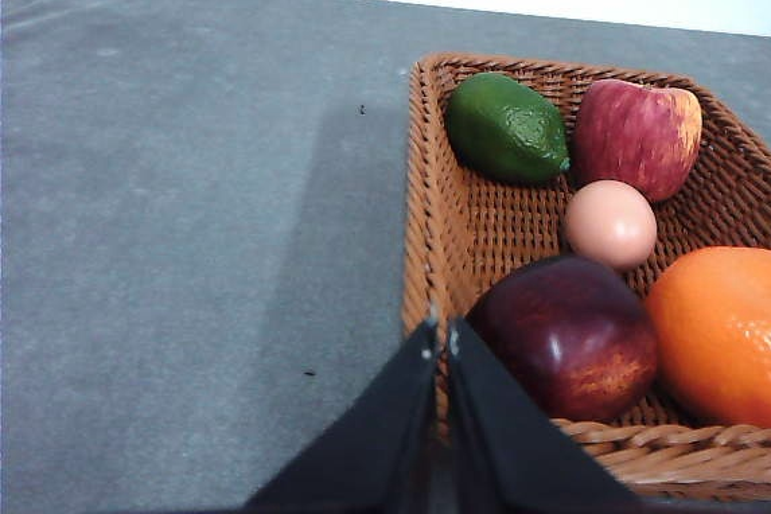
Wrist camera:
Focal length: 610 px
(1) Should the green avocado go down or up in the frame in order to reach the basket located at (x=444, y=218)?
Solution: down
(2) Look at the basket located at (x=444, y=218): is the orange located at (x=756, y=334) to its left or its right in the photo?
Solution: right
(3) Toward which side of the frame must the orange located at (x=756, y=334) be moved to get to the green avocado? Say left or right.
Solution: left
